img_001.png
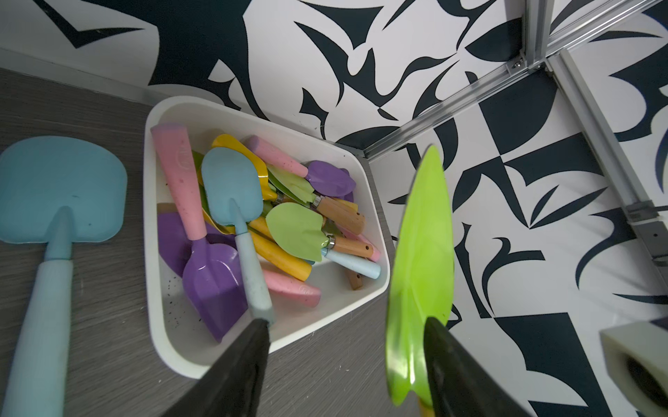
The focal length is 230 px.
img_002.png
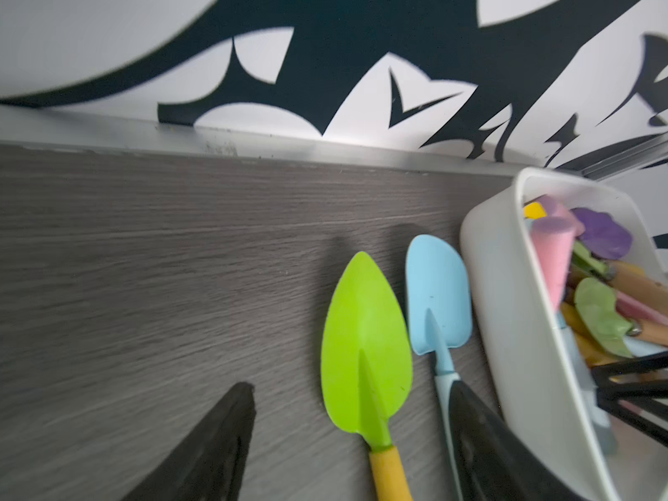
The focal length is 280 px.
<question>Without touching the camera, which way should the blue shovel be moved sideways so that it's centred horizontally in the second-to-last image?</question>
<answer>Right.</answer>
